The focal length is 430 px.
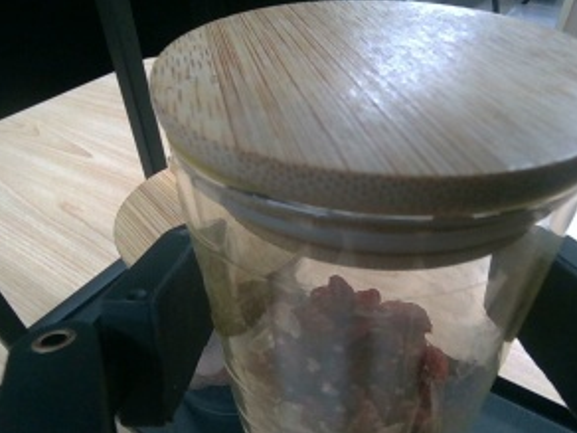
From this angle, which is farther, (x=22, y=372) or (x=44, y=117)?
(x=44, y=117)

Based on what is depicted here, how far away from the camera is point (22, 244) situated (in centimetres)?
33.1

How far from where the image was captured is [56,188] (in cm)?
38.2

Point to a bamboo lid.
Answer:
[390, 89]

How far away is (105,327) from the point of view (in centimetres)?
7.0

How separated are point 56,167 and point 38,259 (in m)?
0.122

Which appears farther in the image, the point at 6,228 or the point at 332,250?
the point at 6,228

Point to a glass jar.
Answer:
[340,376]

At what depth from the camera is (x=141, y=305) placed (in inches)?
2.67

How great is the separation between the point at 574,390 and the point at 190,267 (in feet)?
0.242

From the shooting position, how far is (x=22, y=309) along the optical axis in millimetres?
286

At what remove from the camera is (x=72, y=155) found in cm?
42.3

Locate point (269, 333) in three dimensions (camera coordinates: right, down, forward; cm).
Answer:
(-0.3, 1.7, 6.5)

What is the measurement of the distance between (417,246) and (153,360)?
1.87 inches

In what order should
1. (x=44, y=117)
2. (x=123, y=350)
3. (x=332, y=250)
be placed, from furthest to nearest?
(x=44, y=117)
(x=123, y=350)
(x=332, y=250)

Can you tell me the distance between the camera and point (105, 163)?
0.412 meters

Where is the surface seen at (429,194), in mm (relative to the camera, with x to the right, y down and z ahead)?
(14, -2, 42)

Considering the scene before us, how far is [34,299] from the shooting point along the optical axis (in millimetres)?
291
